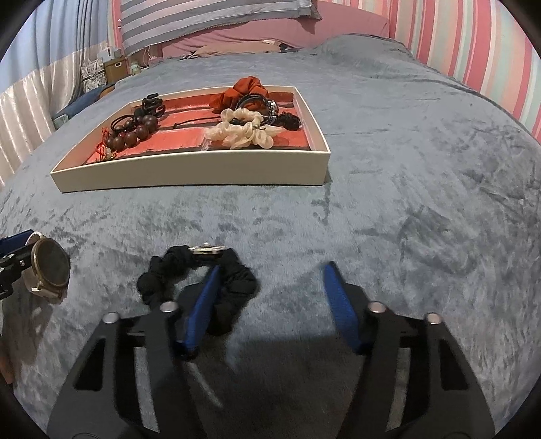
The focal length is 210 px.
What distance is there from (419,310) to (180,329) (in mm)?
140

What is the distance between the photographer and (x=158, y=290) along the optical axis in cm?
9.9

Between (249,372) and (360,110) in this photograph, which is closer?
(249,372)

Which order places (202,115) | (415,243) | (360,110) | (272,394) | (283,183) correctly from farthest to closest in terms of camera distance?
(360,110)
(202,115)
(283,183)
(415,243)
(272,394)

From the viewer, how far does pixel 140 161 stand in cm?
15.3

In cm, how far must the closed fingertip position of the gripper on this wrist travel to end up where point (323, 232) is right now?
4.6

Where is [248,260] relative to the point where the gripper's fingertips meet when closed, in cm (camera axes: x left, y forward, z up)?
(1.5, 0.2, 0.8)

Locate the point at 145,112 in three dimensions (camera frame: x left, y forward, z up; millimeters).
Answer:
(210, 274, 171)

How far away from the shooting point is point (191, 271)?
0.123 metres

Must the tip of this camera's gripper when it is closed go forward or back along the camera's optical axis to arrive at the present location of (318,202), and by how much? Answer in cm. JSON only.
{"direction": "forward", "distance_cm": 3.5}

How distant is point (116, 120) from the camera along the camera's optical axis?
260 mm

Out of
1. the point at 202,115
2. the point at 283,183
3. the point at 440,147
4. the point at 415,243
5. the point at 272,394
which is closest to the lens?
the point at 272,394

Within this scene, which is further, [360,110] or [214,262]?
[360,110]

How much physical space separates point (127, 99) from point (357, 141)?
0.665 m

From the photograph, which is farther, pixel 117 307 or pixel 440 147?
pixel 440 147

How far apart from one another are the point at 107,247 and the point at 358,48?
1.387 m

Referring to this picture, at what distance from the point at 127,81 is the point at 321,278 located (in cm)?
133.0

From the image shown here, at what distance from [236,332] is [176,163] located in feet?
0.443

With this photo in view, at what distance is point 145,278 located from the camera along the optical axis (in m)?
0.100

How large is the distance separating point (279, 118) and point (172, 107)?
224 millimetres

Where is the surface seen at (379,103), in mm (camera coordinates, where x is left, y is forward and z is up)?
(-233, 355, 239)

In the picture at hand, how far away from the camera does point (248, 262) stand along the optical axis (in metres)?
0.130

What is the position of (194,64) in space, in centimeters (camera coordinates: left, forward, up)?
(39.6, 83.5, 79.3)

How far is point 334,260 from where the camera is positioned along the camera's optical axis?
12.9cm

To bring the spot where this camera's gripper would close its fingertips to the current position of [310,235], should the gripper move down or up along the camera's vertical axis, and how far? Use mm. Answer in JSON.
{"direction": "up", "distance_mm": 22}

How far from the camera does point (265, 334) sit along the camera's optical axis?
100mm

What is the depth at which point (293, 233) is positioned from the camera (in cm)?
14.5
